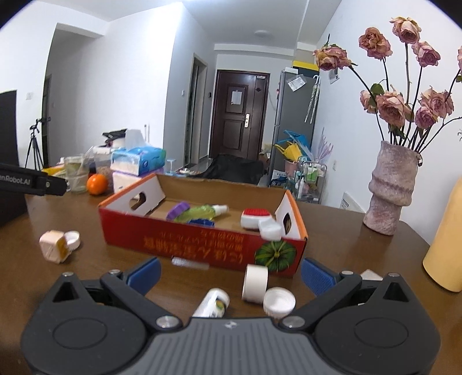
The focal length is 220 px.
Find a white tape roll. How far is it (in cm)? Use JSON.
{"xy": [255, 283], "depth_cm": 24.5}
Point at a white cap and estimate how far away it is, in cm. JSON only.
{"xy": [279, 300], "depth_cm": 24.7}
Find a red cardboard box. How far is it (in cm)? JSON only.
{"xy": [202, 245], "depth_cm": 30.5}
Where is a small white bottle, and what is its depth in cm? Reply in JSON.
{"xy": [212, 303], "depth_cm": 22.0}
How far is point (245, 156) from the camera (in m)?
4.78
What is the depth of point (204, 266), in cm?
32.2
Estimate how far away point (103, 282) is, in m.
0.07
